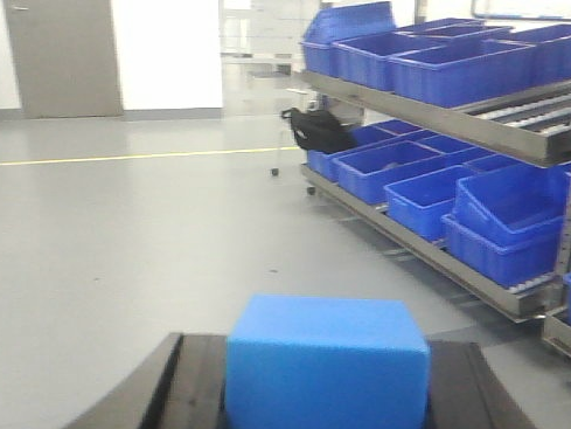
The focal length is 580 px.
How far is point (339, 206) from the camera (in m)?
3.262
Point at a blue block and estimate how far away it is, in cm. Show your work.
Location: (328, 374)
Edges: (226, 409), (422, 418)
Apparent span = sqrt((422 - 226)**2 + (418 - 409)**2) = 196 px
Actual span ~ 3.2 cm
Depth = focal length * actual span / apparent span = 580 * 3.2 / 196 = 9.5 cm
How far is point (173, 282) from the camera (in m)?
2.384
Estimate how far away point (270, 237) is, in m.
2.841
